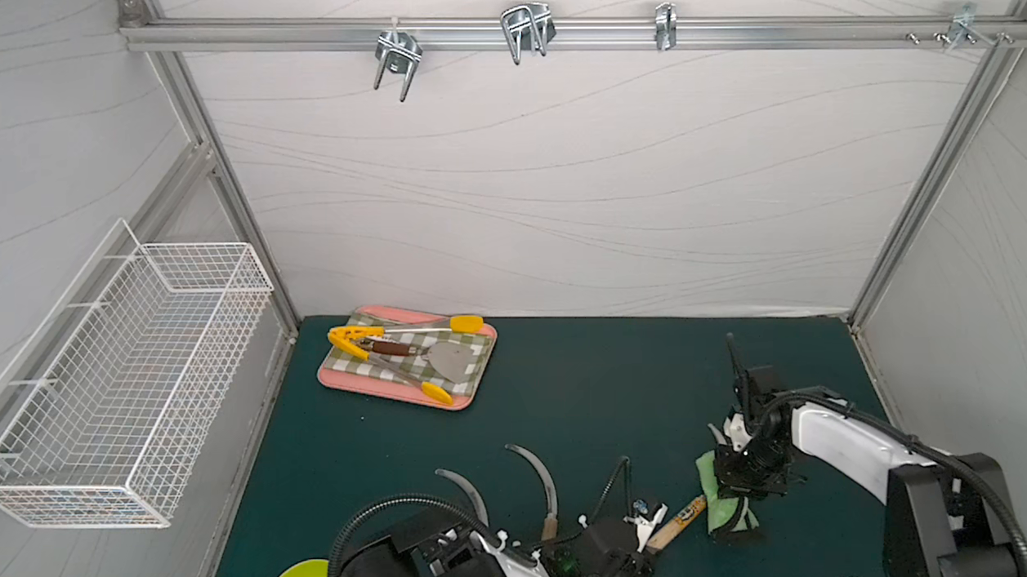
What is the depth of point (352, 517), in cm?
49.2
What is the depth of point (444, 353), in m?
1.163
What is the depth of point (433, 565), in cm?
55.5
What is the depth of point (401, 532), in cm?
52.7
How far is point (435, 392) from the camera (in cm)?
108.2
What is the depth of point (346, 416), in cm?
108.1
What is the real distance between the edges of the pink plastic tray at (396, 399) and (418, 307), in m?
0.223
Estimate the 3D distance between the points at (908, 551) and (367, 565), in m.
0.462
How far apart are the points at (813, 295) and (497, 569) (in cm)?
98.2
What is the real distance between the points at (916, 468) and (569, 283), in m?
0.769
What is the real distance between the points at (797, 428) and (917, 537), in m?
0.203
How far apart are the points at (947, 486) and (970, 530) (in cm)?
4.2
